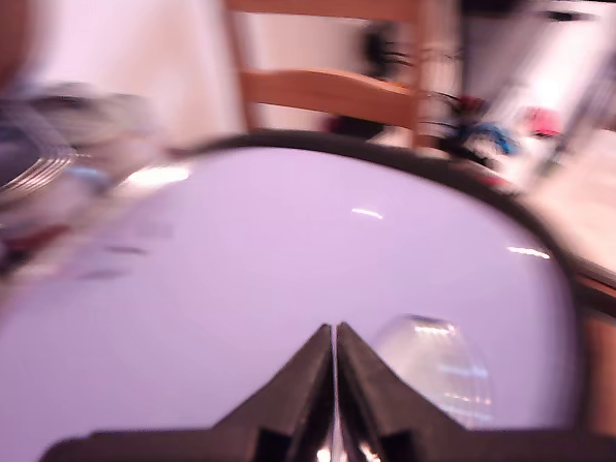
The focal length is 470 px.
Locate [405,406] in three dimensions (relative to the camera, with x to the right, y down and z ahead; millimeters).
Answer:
(18, 32, 85)

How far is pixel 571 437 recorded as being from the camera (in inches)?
2.17

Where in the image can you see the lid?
(291, 282)

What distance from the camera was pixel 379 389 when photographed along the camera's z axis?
0.092 meters

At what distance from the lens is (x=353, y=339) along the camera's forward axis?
11.8cm

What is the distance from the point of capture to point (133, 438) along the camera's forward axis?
58 millimetres

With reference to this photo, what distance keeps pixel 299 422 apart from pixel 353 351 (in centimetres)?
3.2

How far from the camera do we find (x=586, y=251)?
64.2cm

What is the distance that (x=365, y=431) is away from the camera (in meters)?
0.086

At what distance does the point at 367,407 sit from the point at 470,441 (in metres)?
0.033

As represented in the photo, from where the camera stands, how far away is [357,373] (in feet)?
0.327

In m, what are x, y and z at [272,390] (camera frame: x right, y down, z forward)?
(-0.007, 0.032, 0.094)

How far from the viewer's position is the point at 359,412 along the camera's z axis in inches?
3.65
